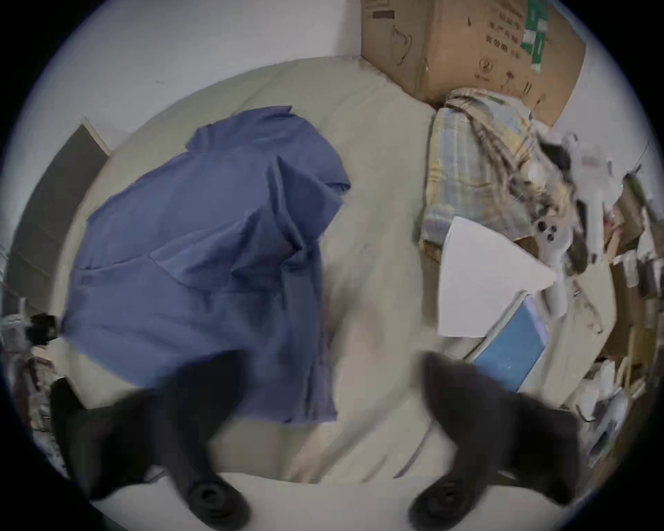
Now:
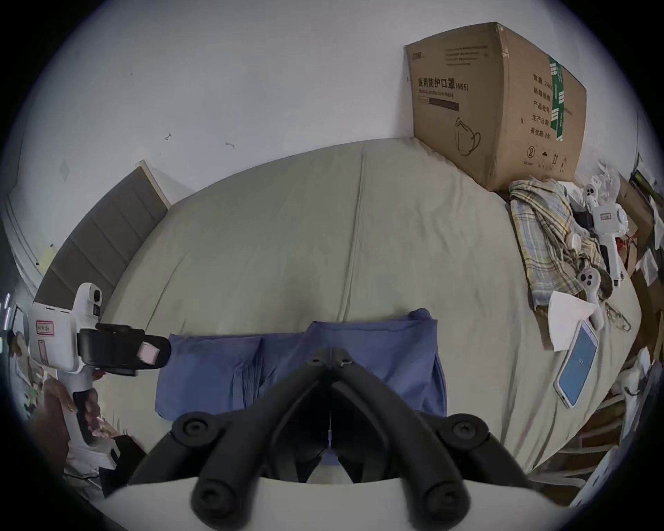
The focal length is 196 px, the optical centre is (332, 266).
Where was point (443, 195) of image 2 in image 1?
[342, 97]
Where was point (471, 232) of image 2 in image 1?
[353, 129]
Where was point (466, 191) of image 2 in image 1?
[380, 95]
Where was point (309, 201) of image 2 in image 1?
[198, 120]
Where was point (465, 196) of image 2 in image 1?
[375, 98]
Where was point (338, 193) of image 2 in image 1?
[227, 108]
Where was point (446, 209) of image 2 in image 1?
[335, 108]
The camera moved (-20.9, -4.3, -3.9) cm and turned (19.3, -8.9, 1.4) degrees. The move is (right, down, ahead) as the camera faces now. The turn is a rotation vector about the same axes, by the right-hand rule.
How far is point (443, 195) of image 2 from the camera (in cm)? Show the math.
In image 1: (342, 97)
Lens distortion: too large to triangulate
Depth ≈ 41.6 cm
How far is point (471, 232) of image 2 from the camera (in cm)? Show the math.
In image 1: (353, 129)
Lens distortion: too large to triangulate
Depth ≈ 32.4 cm
